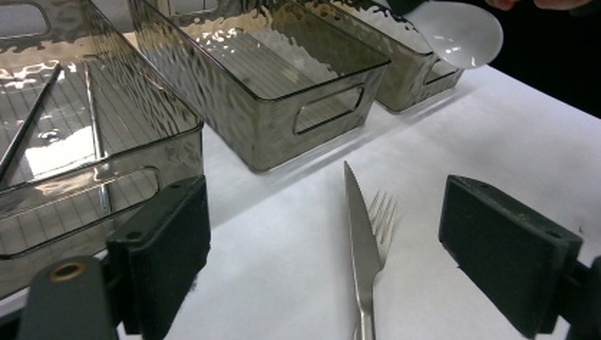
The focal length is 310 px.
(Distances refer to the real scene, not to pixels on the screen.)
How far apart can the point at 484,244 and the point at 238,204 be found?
0.631 ft

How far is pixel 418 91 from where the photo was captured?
367 mm

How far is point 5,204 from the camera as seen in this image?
13.9 centimetres

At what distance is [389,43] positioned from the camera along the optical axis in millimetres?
337

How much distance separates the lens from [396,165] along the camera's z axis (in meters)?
0.308

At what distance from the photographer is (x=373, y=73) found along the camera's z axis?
0.283 meters

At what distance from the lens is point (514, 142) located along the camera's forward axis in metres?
0.372

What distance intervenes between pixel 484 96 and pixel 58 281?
0.507 m

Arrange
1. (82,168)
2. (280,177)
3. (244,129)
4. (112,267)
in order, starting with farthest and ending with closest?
(280,177)
(244,129)
(82,168)
(112,267)

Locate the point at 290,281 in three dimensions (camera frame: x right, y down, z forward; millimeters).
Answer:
(-7, 76, 210)

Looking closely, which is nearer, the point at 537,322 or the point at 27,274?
the point at 537,322

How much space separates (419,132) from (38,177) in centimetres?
35.7

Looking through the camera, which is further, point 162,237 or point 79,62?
point 79,62

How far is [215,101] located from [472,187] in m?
0.230

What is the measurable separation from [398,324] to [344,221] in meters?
0.082

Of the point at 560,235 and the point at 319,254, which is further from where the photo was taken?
the point at 319,254

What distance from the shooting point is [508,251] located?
72 millimetres

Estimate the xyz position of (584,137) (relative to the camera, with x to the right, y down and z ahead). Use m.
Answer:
(0.378, -0.044, 0.410)

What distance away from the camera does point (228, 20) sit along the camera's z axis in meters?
0.440

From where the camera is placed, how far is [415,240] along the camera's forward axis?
0.250 metres

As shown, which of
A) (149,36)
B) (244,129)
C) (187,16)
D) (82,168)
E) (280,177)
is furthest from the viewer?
(187,16)

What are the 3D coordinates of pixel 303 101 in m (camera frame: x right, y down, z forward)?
(0.002, -0.053, 0.238)
